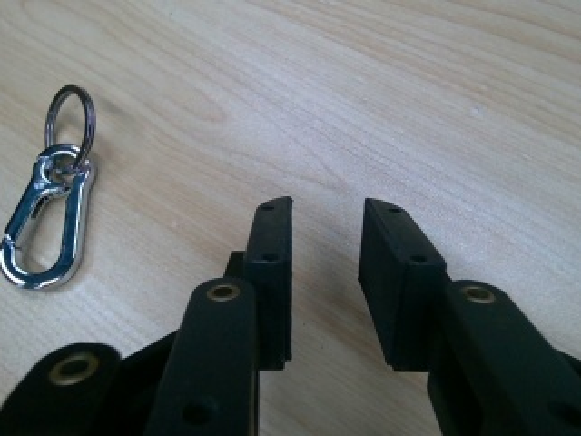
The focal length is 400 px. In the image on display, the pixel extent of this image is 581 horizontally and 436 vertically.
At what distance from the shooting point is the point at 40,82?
0.149m

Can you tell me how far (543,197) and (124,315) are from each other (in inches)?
5.36

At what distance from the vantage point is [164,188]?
0.132m

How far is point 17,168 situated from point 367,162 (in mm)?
122

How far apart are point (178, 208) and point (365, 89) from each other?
3.00 inches

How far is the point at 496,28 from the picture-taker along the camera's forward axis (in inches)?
5.61

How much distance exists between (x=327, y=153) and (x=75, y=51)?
0.348 ft

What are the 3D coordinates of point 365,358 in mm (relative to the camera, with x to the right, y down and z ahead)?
(22, 40, 113)

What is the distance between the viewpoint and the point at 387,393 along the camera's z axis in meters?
0.110

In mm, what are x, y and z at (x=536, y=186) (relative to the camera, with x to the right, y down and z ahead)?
(79, -10, 124)

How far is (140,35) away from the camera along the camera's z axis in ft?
0.498

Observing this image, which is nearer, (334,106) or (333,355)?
(333,355)

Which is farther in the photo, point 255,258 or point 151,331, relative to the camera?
point 151,331

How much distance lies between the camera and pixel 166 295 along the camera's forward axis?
122 mm

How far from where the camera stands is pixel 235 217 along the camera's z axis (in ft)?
0.419

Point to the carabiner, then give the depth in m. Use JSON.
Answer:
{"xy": [46, 213], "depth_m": 0.133}

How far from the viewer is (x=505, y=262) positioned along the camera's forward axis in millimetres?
118

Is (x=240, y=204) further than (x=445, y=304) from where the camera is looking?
Yes
